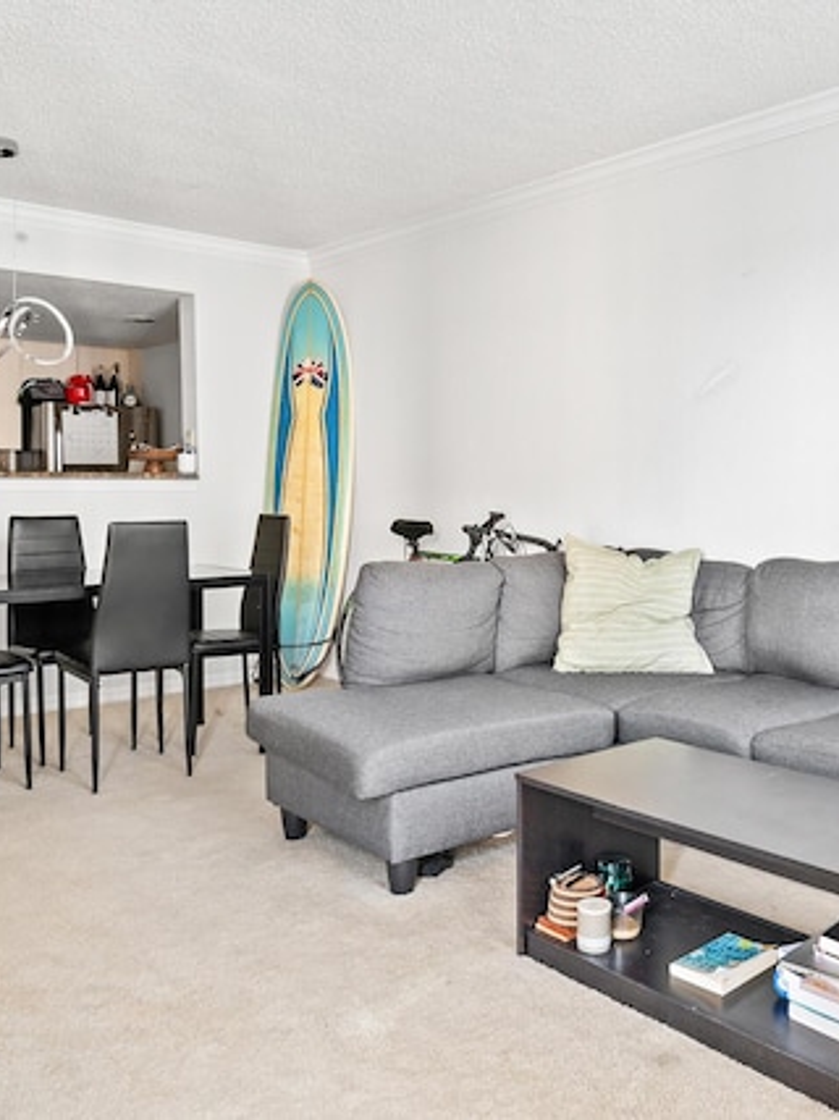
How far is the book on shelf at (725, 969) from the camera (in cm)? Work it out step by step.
Endpoints: (668, 969), (781, 950)
Actual span: about 24.0 cm
Span in pixels = sqrt((781 - 668)^2 + (969 - 950)^2) = 115 px
Focal length: about 1020 px
Depth = focal length * actual span / span in pixels = 1020 * 24.0 / 115 = 212.9 cm
